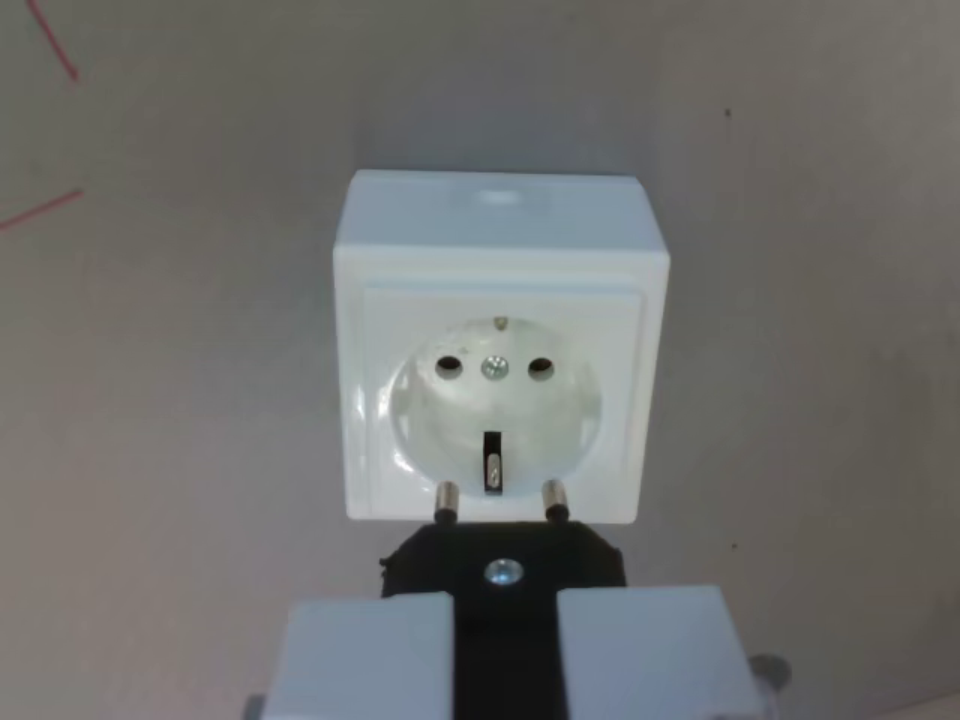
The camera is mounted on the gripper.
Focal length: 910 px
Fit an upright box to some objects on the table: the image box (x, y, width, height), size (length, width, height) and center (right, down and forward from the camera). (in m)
1. white power socket: [334, 171, 335, 353]; [0.058, 0.058, 0.052]; [0.003, -0.005, 0.191] m

